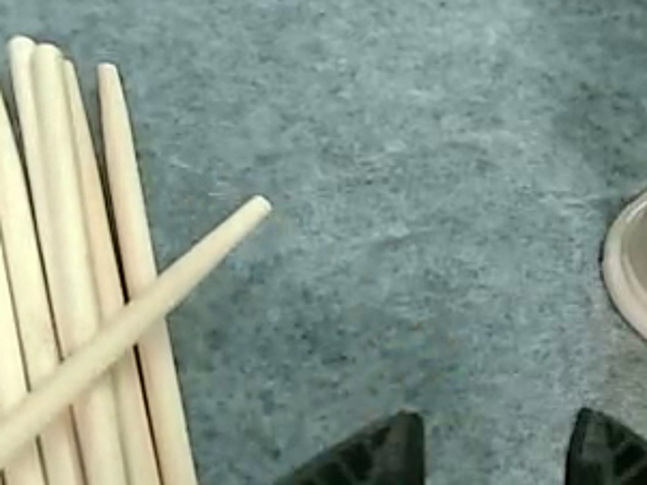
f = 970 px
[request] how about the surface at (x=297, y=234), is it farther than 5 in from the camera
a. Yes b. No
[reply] a
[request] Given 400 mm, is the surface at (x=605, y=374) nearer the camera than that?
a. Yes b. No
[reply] a
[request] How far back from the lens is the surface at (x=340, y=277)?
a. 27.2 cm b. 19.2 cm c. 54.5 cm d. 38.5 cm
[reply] b
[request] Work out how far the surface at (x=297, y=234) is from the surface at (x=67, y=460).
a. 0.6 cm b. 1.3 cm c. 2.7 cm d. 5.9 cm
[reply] d
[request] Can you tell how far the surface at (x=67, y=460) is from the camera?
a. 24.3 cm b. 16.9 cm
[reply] b
